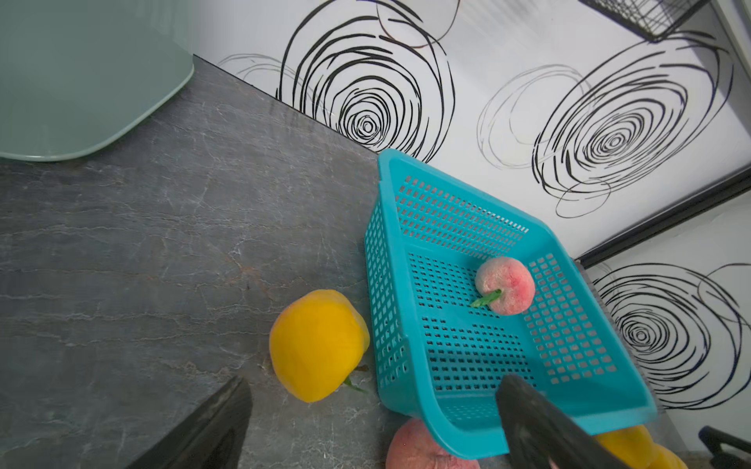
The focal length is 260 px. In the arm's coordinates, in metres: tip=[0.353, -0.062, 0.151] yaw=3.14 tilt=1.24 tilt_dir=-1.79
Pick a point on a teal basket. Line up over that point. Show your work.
Teal basket: pixel (450, 347)
Spot straight below the gripper: (266, 431)
Error right in the picture: about 0.197 m
Error up in the picture: about 0.088 m
Picture right, in the arm's axes = (cos(yaw), sin(yaw)) = (cos(3.14), sin(3.14)) = (-1.000, 0.002)
Picture up, in the arm's axes = (-sin(yaw), cos(yaw)) = (-0.002, -1.000)
Move = error right * picture right + error up * picture up = 0.197 * (-1.000, 0.002) + 0.088 * (-0.002, -1.000) = (-0.197, -0.088) m
Goal = tip + move = (0.353, -0.062) + (-0.197, -0.088) = (0.156, -0.150) m
Length of the move = sqrt((-0.197)^2 + (-0.088)^2) = 0.216 m
Lined up before moving (within 0.02 m)? 0.216 >= 0.02, so no
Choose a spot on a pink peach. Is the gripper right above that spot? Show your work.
Pink peach: pixel (504, 274)
Spot straight below the gripper: (266, 431)
Error right in the picture: about 0.273 m
Error up in the picture: about 0.180 m
Picture right, in the arm's axes = (cos(yaw), sin(yaw)) = (cos(3.14), sin(3.14)) = (-1.000, 0.002)
Picture up, in the arm's axes = (-sin(yaw), cos(yaw)) = (-0.002, -1.000)
Move = error right * picture right + error up * picture up = 0.273 * (-1.000, 0.002) + 0.180 * (-0.002, -1.000) = (-0.273, -0.179) m
Goal = tip + move = (0.353, -0.062) + (-0.273, -0.179) = (0.080, -0.241) m
Length of the move = sqrt((-0.273)^2 + (-0.179)^2) = 0.326 m
Lined up (within 0.02 m)? 0.326 >= 0.02, so no
